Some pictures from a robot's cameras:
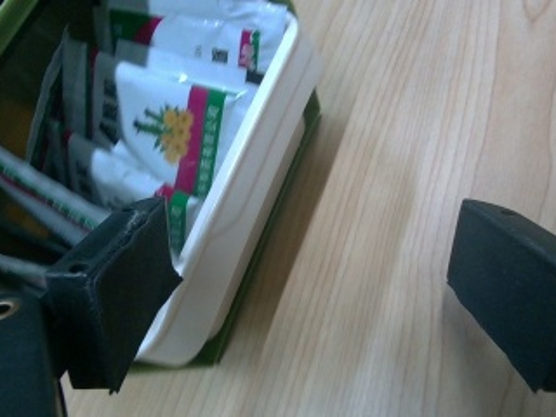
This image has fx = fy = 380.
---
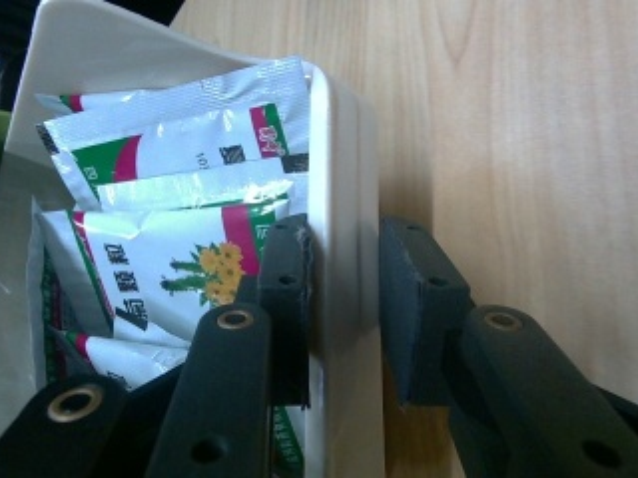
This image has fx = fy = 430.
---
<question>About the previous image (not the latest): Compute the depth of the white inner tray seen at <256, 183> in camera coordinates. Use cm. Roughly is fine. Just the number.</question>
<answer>15</answer>
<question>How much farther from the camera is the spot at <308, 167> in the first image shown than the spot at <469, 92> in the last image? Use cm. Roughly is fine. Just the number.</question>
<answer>5</answer>
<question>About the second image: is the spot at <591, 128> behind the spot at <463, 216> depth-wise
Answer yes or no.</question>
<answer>No</answer>
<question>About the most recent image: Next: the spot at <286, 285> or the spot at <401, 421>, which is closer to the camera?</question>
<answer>spot at <286, 285></answer>
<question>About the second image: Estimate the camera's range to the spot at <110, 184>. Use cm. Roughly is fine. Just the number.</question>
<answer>14</answer>
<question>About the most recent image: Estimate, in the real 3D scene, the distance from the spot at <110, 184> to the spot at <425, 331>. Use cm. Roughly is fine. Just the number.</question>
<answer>12</answer>
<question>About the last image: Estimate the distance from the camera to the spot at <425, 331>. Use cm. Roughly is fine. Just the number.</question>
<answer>8</answer>
